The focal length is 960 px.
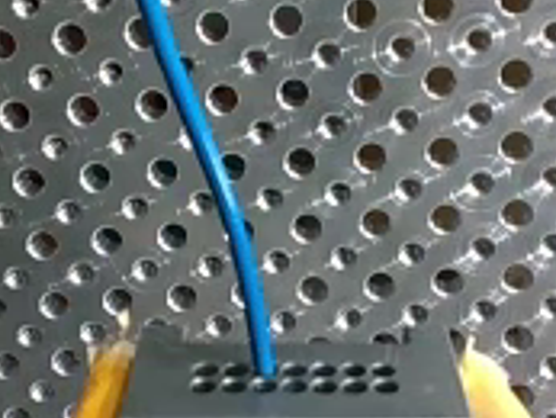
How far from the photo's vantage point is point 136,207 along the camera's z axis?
0.288 meters

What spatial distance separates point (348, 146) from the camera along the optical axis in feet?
0.894

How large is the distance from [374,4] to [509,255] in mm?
82

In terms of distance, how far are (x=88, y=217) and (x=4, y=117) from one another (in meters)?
0.037

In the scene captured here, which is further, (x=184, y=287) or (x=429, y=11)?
(x=184, y=287)

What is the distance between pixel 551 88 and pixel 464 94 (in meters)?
0.023

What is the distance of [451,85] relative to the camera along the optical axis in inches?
10.53

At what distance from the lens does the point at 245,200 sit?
281 mm

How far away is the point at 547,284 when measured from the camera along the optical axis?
0.282m

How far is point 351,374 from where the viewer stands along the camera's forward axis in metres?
0.112

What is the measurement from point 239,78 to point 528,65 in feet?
0.258

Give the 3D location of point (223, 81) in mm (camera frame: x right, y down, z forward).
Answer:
(-15, -35, 269)

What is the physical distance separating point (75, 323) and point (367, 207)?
0.098 m

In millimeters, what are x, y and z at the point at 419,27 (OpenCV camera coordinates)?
(38, -48, 260)

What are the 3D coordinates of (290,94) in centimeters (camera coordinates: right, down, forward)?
(0.4, -3.2, 27.5)

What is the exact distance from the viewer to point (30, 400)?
310mm

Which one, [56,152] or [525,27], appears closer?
[525,27]

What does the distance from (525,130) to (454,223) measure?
34 mm

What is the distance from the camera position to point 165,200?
11.13 inches

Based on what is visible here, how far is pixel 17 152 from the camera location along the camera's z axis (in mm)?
281

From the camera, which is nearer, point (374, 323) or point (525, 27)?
point (525, 27)
